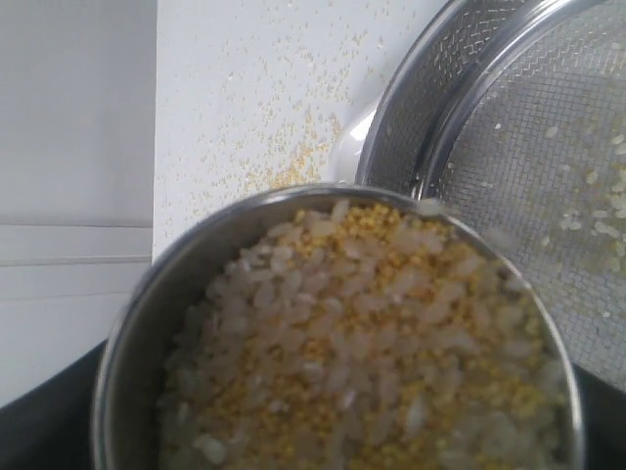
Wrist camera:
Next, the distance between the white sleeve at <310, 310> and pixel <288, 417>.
white sleeve not visible
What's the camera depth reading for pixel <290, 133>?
34.4 cm
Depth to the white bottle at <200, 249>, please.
not in frame
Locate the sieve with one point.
<528, 148>
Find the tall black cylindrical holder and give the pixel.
no tall black cylindrical holder visible
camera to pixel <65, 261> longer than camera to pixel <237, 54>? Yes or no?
yes
